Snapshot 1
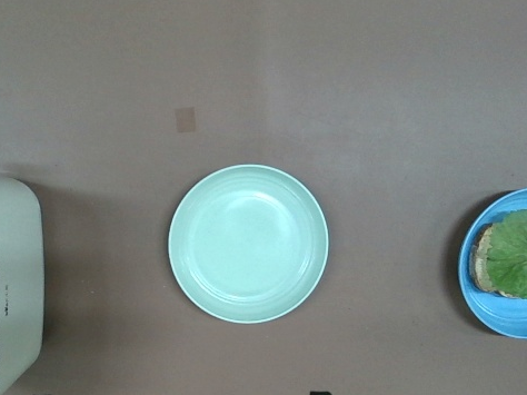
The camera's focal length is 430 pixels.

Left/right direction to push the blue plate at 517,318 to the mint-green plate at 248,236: left.
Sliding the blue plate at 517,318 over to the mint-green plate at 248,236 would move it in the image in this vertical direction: up.
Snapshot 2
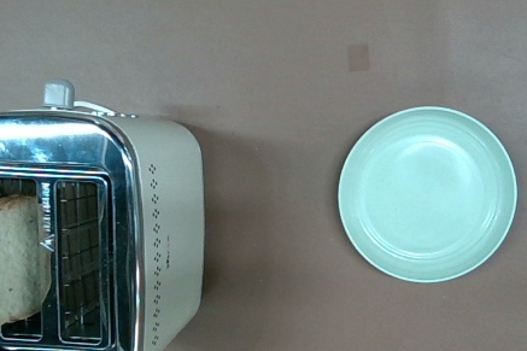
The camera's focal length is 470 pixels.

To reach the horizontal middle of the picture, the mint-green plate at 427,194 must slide left.
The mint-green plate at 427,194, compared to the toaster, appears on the right side in the image.
